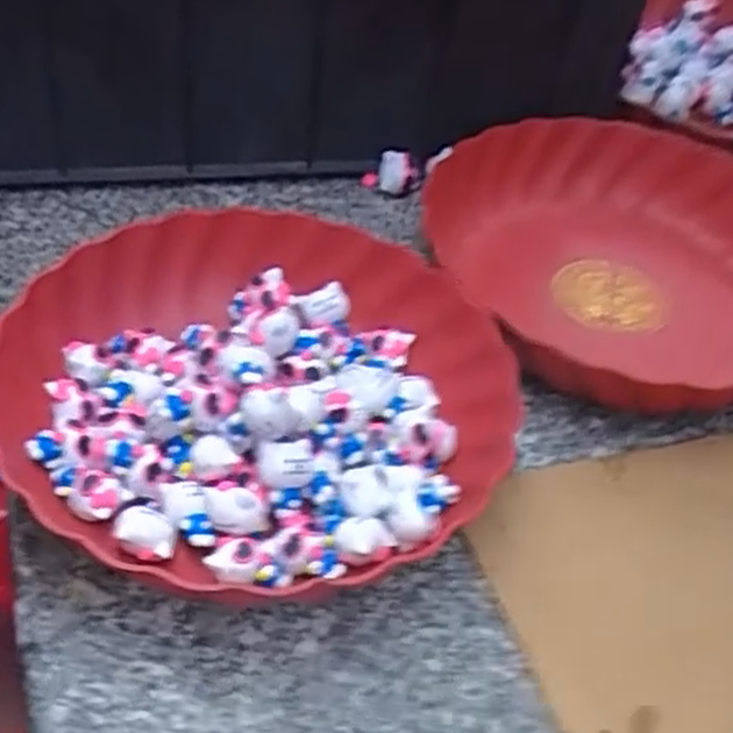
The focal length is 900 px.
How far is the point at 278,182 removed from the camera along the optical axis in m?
0.629

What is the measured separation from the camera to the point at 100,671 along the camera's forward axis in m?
0.354

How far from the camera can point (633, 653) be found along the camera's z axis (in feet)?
1.281

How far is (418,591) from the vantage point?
1.324 feet

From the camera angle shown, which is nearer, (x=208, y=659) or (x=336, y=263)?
(x=208, y=659)

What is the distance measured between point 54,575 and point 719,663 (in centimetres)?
29.6

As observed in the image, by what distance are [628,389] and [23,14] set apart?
16.55 inches

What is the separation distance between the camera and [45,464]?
40.6 cm

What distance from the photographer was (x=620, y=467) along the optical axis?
466mm

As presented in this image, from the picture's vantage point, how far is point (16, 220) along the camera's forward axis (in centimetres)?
57.3

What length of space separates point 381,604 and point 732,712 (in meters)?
0.154

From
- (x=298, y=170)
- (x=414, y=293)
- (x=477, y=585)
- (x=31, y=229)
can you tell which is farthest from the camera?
(x=298, y=170)

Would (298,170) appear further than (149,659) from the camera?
Yes

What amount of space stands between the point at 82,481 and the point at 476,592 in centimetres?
18.6

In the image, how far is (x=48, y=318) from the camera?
0.453 meters

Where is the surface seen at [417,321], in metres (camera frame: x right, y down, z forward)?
(0.027, -0.024, 0.502)

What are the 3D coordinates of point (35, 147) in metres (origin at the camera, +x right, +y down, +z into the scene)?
(-0.220, -0.144, 0.602)

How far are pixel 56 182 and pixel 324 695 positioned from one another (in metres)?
0.396

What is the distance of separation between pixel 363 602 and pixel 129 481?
0.121 meters

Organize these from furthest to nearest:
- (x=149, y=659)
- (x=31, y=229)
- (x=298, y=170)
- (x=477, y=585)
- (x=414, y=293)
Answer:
(x=298, y=170), (x=31, y=229), (x=414, y=293), (x=477, y=585), (x=149, y=659)

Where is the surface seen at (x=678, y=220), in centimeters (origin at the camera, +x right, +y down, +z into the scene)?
(20.1, -9.2, 61.0)

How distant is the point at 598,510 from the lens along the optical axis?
17.44 inches

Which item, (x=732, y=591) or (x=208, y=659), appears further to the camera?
(x=732, y=591)
